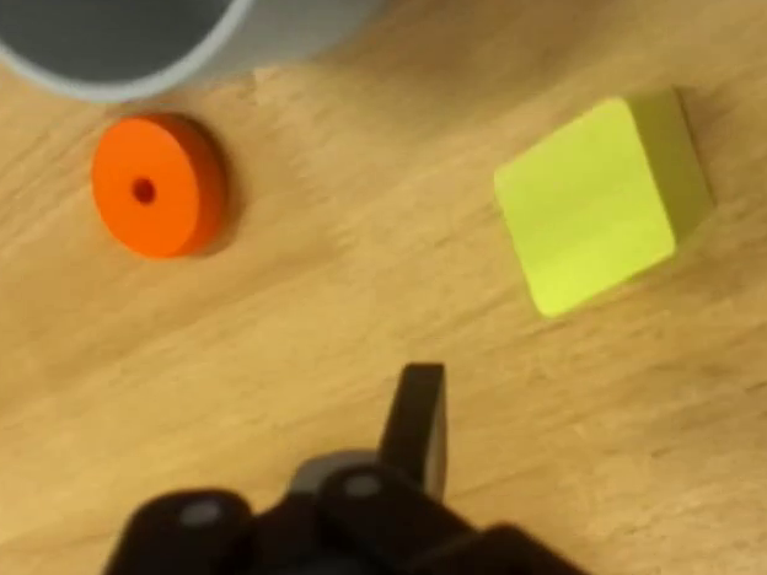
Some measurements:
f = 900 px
The yellow block @ (604, 195) stays put while the orange disc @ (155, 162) is moved to it. Is that move closer to the camera or farther from the camera?

Closer.

From what you can see, is the yellow block @ (604, 195) narrow enough to fit between fingers opened to 3 in?

Yes.

quick one: does the orange disc move right or left to get to the yellow block @ (604, 195)?

Right.

